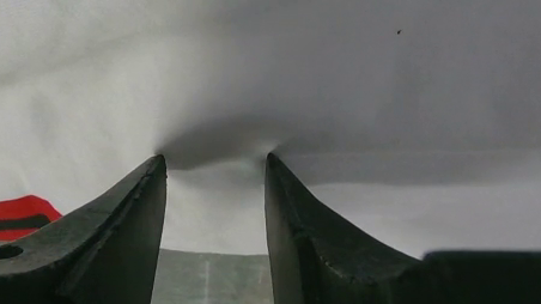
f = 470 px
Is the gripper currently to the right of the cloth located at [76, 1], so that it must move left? yep
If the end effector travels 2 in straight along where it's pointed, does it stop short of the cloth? nope
